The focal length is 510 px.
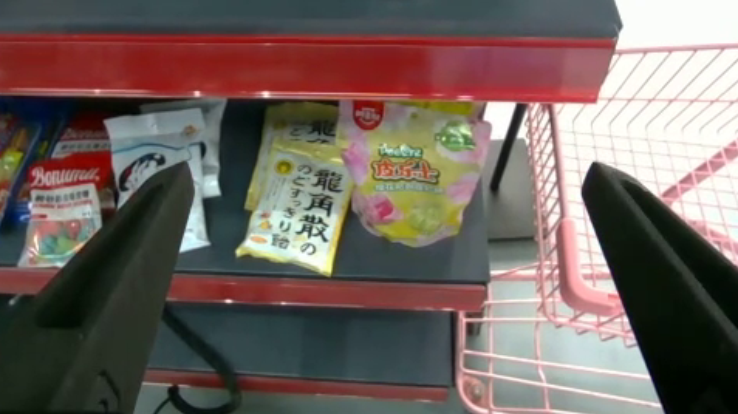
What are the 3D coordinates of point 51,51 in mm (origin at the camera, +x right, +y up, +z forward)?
(-203, 100, 310)

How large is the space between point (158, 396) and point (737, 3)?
6.320 feet

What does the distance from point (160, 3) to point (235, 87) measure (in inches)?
2.83

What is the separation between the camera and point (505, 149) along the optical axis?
122.4cm

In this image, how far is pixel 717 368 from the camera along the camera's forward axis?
79mm

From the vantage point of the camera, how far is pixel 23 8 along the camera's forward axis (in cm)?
32.0

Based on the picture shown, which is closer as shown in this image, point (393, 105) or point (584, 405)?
point (393, 105)

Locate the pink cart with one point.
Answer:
(720, 229)

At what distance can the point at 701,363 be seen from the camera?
8.2 cm

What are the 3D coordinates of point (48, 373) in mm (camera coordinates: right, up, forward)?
(-43, -22, 66)

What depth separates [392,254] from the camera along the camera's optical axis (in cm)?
69.6

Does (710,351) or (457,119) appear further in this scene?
(457,119)

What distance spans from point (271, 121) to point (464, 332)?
568mm

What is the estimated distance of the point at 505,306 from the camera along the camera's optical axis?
1.120 meters

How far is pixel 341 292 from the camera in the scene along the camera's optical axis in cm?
68.9

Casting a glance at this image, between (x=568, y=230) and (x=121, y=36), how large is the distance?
393 millimetres

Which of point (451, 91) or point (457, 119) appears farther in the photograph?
point (457, 119)

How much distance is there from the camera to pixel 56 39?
12.02 inches
